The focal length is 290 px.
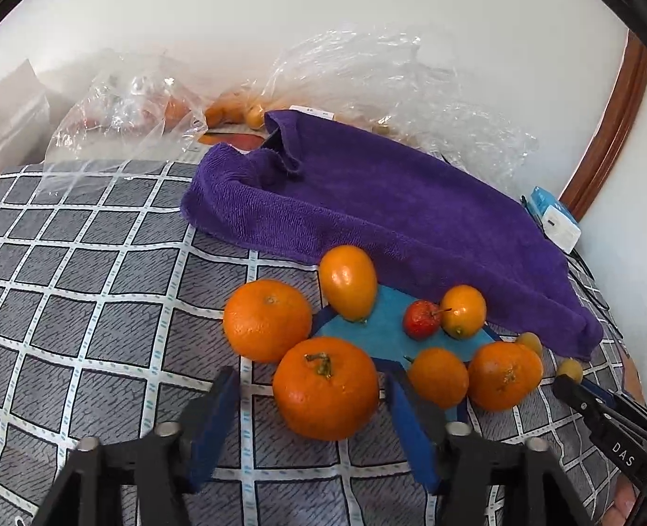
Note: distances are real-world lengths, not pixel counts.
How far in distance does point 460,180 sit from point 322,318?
0.282m

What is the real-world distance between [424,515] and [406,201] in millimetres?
259

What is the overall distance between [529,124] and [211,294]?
2.033ft

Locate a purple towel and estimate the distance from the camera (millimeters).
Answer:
(388, 208), 253 millimeters

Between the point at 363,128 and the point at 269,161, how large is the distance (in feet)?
0.686

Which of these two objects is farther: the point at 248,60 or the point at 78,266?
the point at 248,60

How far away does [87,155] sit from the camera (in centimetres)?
18.8

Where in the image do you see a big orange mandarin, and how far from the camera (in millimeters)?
[327, 387], 92 millimeters

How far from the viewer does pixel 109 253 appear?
0.465 feet

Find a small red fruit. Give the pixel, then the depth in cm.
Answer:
[421,319], 15.4 cm

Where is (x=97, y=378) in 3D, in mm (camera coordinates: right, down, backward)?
(-101, 48, -91)

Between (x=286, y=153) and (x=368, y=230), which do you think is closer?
(x=368, y=230)

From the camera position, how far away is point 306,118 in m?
0.303

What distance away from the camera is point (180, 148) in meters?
0.221

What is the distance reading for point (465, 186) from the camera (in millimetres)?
328

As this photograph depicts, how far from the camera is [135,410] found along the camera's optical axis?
0.291ft

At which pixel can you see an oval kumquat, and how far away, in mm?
(348, 282), 147 mm

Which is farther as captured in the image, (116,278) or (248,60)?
(248,60)

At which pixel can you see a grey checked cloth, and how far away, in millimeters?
(83, 300), 115 millimeters

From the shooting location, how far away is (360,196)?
253 mm

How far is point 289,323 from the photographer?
0.387 ft

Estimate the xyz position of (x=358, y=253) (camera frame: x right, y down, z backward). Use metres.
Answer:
(0.019, -0.005, -0.156)
